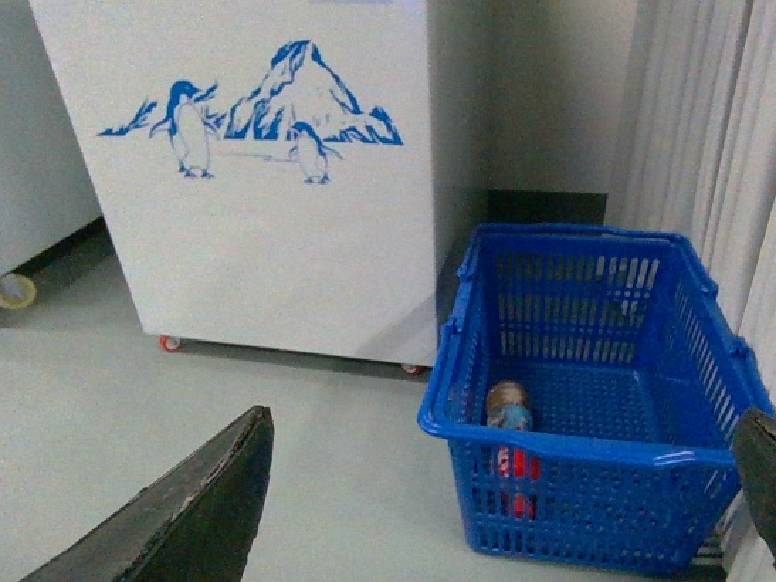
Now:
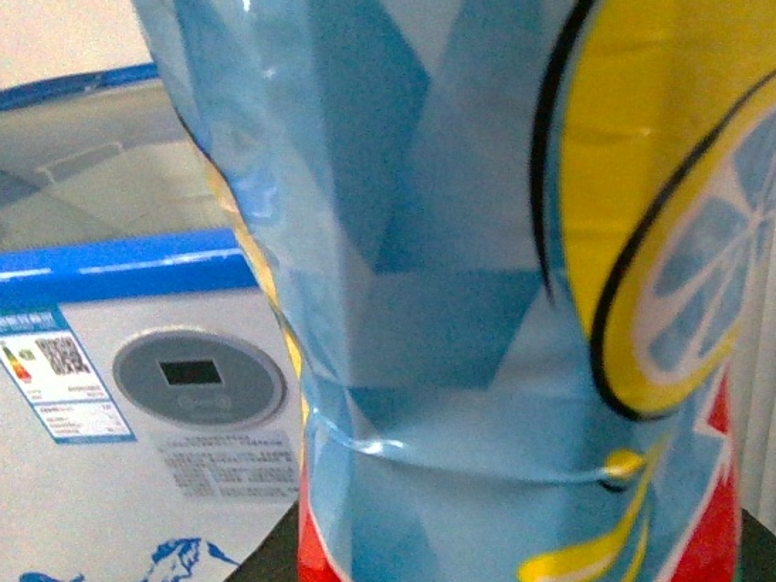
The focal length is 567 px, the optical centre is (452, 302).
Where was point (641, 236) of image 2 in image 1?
out of view
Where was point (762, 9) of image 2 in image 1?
out of view
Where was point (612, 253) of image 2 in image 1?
out of view
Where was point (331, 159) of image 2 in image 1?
out of view
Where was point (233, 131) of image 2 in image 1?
out of view
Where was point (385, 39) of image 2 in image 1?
out of view
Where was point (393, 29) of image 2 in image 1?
out of view
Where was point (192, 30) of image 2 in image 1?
out of view
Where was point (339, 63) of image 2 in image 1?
out of view
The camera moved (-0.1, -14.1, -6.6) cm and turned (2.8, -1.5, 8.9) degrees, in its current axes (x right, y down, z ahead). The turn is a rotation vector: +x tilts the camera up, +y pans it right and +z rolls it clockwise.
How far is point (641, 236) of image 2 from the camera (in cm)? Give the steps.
In image 1: out of view, so can't triangulate
Depth by eye ≈ 5.7 cm
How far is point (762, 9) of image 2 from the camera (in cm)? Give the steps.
In image 1: out of view, so can't triangulate
Depth by eye ≈ 5.3 cm
